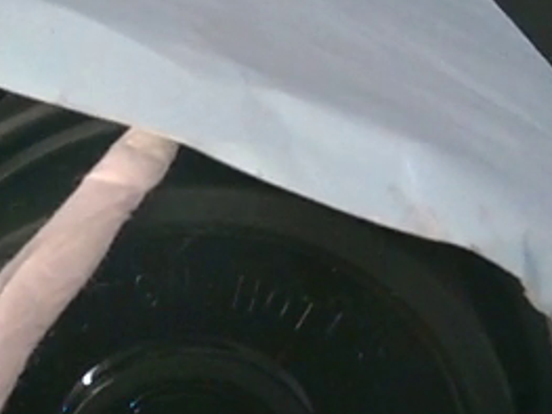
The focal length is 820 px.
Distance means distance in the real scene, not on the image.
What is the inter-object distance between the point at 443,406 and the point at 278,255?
0.082ft

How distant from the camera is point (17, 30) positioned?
3.17 inches

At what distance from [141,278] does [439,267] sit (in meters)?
0.031

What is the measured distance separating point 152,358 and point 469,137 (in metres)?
0.045

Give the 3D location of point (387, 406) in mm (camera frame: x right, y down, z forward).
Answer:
(12, 21, 91)

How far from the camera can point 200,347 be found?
8.4 centimetres

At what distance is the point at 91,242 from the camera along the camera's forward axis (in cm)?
7.4

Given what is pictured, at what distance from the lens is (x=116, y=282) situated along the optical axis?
0.082 m

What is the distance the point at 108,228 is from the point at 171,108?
0.014 m

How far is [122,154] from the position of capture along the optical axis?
0.078 metres

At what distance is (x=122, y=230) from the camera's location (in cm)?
8.0

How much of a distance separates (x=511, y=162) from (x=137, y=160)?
45 millimetres

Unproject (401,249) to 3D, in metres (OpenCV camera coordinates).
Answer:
(0.012, 0.004, 0.086)

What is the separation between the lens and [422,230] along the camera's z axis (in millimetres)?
84

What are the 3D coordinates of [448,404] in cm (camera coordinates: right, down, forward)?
(1.8, 2.1, 9.1)

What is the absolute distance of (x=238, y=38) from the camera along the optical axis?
0.094 m

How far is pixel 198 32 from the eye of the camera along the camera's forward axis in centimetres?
9.2
